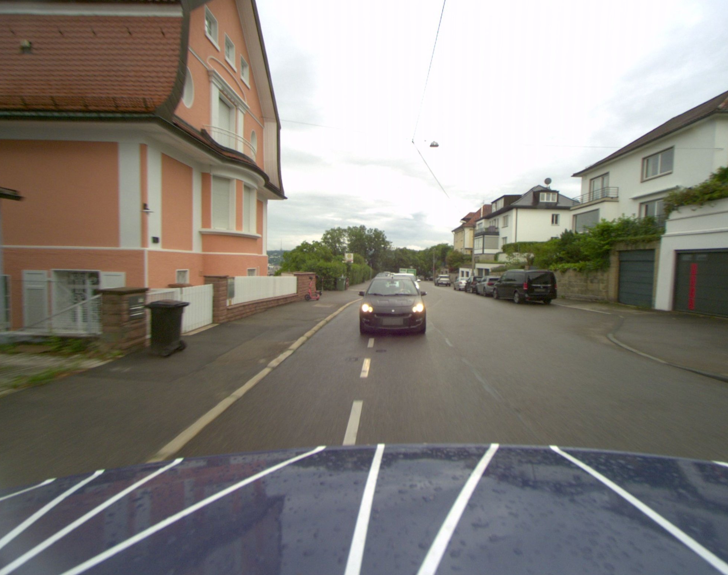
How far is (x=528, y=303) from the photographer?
62.9ft

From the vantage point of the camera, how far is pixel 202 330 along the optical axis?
845 centimetres

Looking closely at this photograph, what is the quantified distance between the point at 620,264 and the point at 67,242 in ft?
72.5

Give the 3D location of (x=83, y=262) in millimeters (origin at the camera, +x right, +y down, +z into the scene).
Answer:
(-7139, -645, 8995)

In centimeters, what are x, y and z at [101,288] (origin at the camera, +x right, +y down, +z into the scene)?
(-809, 3, 1091)

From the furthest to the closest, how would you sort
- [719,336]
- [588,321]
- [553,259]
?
[553,259]
[588,321]
[719,336]

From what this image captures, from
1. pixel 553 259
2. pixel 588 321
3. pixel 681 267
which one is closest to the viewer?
pixel 588 321

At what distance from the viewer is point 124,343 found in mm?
5802

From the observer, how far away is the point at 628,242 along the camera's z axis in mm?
15678

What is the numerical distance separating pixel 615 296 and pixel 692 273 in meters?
4.50

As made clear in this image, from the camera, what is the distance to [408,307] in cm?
858

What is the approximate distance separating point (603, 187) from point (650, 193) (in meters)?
5.77

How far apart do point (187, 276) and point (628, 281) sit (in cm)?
1937

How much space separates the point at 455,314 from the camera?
542 inches

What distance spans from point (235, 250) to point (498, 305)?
13308 mm

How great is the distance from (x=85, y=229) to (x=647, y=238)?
20.7 m

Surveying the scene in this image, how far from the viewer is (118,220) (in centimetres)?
885

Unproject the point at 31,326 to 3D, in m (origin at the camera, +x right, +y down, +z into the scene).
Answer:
(-8.45, 0.98, 9.13)

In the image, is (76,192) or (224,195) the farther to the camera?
(224,195)

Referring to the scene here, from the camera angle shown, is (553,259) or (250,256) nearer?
(250,256)

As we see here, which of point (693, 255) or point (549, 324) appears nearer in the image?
point (549, 324)

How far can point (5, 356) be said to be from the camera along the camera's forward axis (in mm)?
5782

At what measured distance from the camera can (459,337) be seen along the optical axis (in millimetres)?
8532
